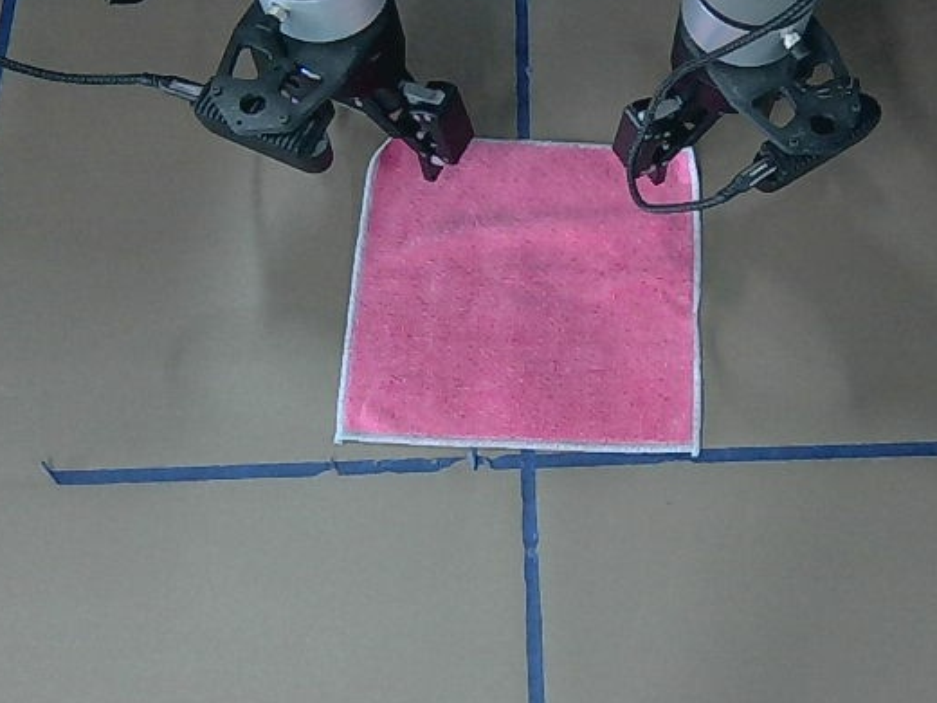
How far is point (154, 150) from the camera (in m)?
0.920
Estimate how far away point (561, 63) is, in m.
0.964
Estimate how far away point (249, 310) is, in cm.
87.4
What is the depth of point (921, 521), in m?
0.829
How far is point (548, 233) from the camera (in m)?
0.898
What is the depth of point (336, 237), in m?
0.890
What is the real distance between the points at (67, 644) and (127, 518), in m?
0.084
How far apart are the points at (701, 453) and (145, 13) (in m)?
0.545
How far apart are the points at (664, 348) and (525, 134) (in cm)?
20.1
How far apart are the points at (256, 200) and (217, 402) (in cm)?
15.4
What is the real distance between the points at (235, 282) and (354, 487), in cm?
17.7
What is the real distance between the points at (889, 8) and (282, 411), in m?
0.568
